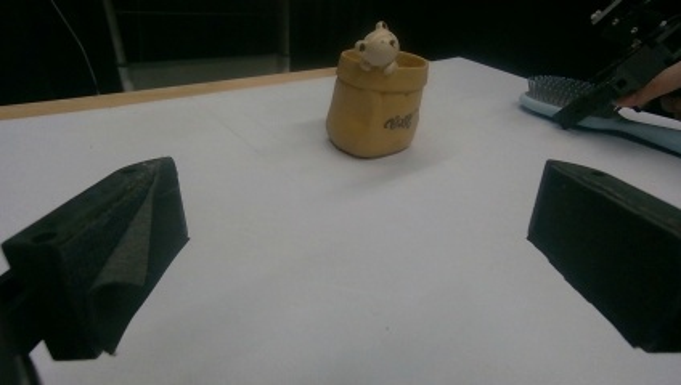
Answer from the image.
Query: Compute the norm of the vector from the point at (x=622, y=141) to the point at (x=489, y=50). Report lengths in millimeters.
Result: 950 mm or so.
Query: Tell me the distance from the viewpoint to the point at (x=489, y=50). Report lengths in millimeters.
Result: 1215 mm, roughly.
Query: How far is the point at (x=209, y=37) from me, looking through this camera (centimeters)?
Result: The point at (x=209, y=37) sits about 161.0 cm away.
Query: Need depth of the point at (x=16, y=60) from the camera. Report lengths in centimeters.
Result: The depth is 116.6 cm.
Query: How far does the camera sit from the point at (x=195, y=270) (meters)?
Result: 0.184 m from the camera.
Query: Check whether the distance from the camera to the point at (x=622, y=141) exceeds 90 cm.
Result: no
